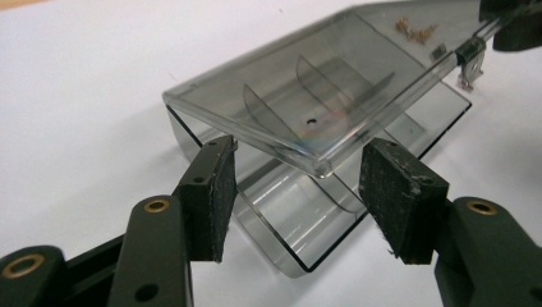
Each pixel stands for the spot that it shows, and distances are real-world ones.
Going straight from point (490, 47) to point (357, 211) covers 29.2 centimetres.
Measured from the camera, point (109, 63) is 23.0 centimetres away.
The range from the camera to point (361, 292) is 16.9 centimetres.
